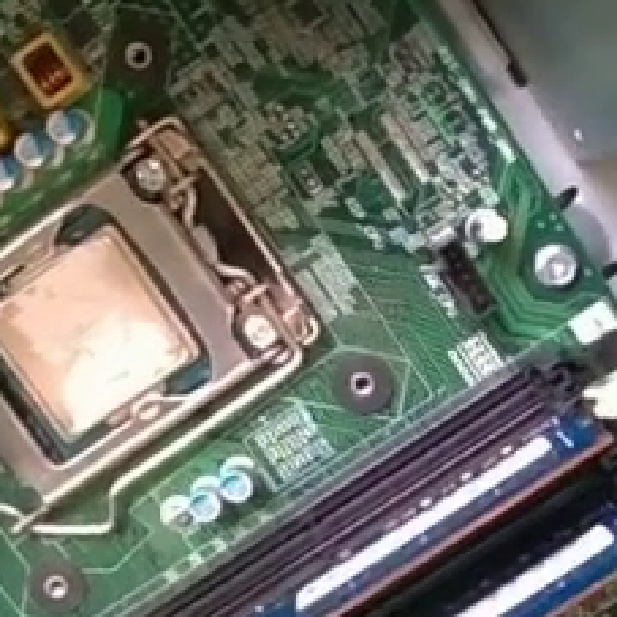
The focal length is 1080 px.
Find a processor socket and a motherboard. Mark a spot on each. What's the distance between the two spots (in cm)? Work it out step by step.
Processor socket: pixel (123, 327), depth ≈ 20.4 cm
Motherboard: pixel (20, 286), depth ≈ 20.4 cm
Gap in the image plane ≈ 2.1 cm
Depth gap = 20.4 - 20.4 = 0.0 cm
Straight-line distance = √(gap in the image plane² + depth gap²) = √(2.1² + 0.0²) = 2.1 cm
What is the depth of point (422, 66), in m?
0.200
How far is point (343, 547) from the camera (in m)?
0.208
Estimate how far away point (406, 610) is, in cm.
20.0
